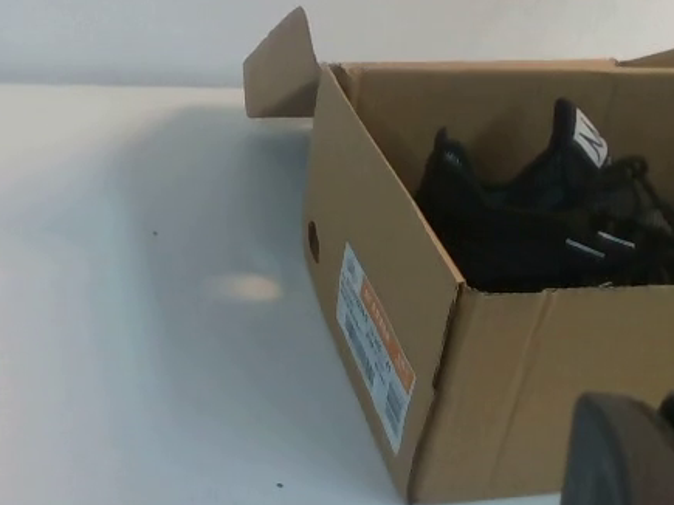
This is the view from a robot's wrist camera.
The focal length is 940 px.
which nearer pixel (182, 158) or pixel (553, 377):
pixel (553, 377)
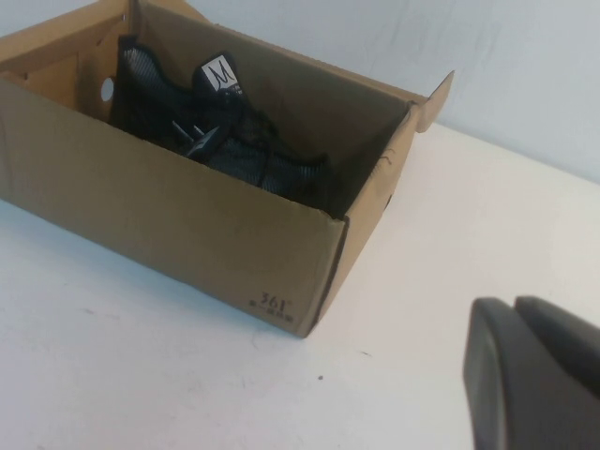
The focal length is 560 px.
which nearer pixel (99, 335) or pixel (353, 74):
pixel (99, 335)
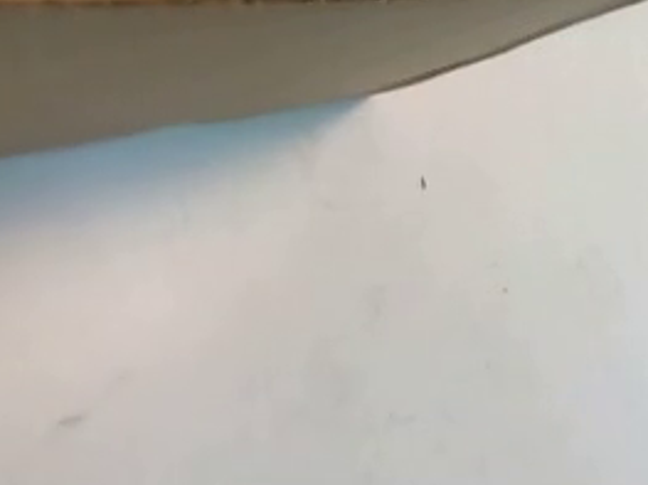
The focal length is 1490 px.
which nearer pixel (634, 70) or pixel (457, 363):
pixel (457, 363)
